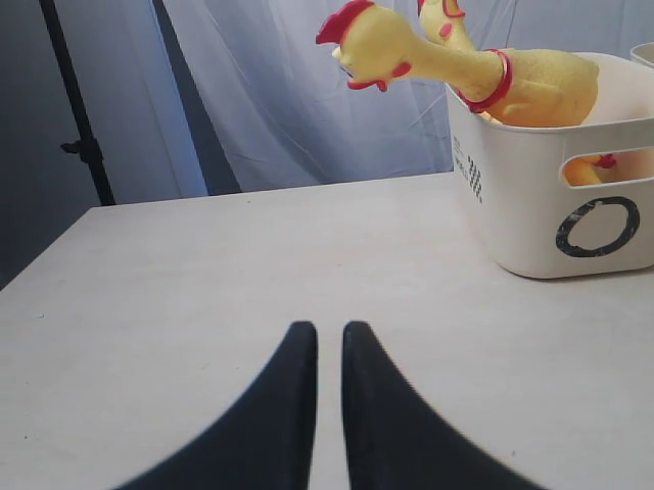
Input: I'd like to know which is nearer the camera: pixel <252, 405> or pixel <88, 117>.
Output: pixel <252, 405>
Input: Which sits closer to the camera, pixel <528, 16> or pixel <474, 225>, in this frame?
Output: pixel <474, 225>
Input: Find the depth of pixel <308, 177>.
Output: 97.4 centimetres
Input: Looking at this photo, what's the depth of pixel <477, 36>?
Output: 75.4 centimetres
Input: camera to pixel <68, 50> distance pls
Output: 76.1 centimetres
